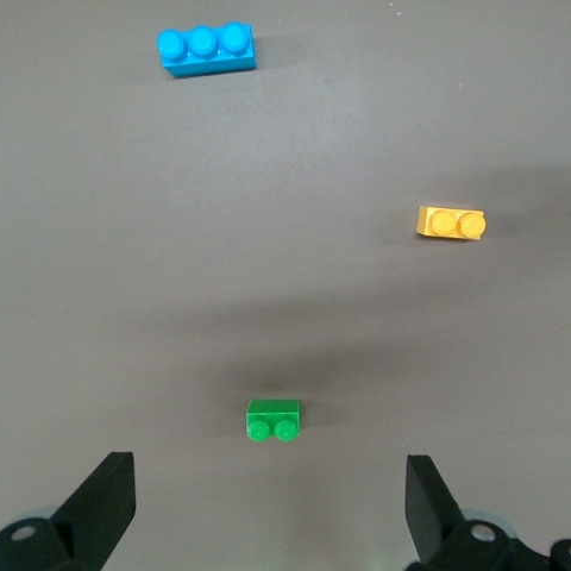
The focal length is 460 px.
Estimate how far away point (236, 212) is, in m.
0.535
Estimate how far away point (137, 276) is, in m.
0.549
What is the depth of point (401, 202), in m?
0.535
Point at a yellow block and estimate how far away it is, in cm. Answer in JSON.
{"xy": [438, 223], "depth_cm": 49.0}
